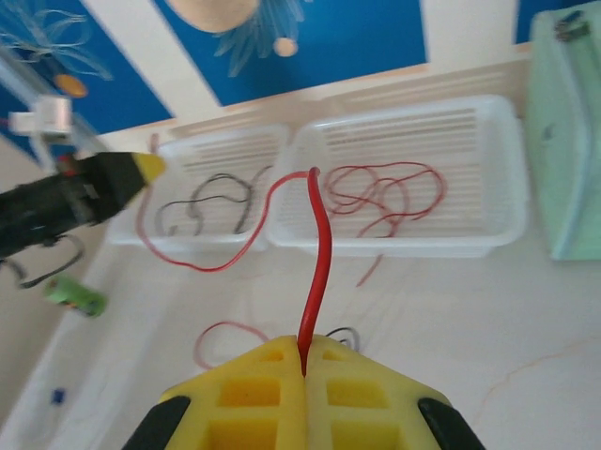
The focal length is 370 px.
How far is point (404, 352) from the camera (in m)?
0.491
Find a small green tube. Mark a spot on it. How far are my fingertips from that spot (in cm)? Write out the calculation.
Where the fingertips would meet: pixel (303, 356), depth ≈ 9.4 cm
Small green tube: pixel (63, 291), depth ≈ 67.7 cm
Forward = object depth − fingertip depth = 67.7 − 9.4 = 58.3 cm
Right of the fingertips ≈ -43.7 cm
Down from the fingertips ≈ 8.9 cm
Distance = √(forward² + right² + down²) = √(58.3² + (-43.7)² + 8.9²) = 73.4 cm
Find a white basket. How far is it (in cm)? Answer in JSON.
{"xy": [468, 138], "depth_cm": 60.0}
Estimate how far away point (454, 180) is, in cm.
60.5
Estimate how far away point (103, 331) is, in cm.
71.6
